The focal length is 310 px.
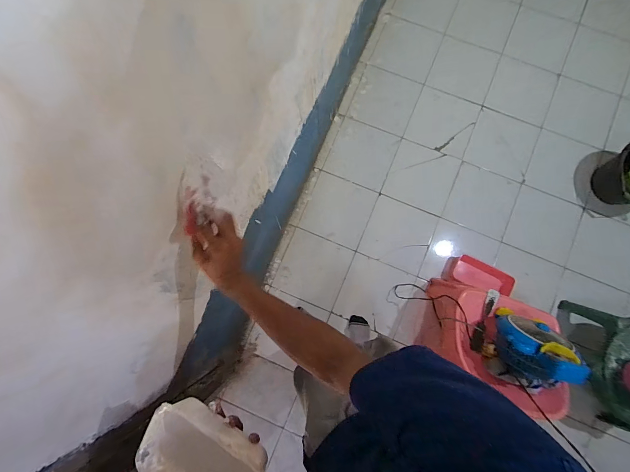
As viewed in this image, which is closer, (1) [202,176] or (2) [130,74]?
(2) [130,74]

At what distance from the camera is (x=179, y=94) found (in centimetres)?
38.1

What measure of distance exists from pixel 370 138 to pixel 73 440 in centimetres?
151.1

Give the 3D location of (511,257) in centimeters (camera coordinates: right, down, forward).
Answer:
(93.1, 10.2, 145.9)

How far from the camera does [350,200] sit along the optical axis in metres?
1.48

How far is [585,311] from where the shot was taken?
1.32m

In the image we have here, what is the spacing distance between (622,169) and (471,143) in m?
0.64

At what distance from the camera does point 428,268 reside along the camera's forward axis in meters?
1.44

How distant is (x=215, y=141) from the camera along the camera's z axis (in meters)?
0.51

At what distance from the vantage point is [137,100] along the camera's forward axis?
0.33 metres

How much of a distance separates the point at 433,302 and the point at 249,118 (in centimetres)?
114.0

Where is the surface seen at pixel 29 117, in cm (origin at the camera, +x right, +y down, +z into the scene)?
(-22.1, -9.2, 23.9)

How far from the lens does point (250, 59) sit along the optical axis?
522 mm

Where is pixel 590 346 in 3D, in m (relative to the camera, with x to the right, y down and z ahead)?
(1.206, 0.483, 1.351)

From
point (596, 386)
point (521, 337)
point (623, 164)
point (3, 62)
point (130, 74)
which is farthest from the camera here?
point (623, 164)

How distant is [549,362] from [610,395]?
566mm

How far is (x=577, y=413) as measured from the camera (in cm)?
148.9

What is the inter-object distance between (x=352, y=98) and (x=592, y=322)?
4.828 ft

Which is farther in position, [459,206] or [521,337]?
[459,206]

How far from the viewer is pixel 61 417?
0.41m

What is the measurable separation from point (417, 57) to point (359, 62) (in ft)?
1.17

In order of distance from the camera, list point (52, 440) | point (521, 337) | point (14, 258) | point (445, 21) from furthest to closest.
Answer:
1. point (445, 21)
2. point (521, 337)
3. point (52, 440)
4. point (14, 258)

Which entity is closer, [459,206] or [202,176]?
[202,176]
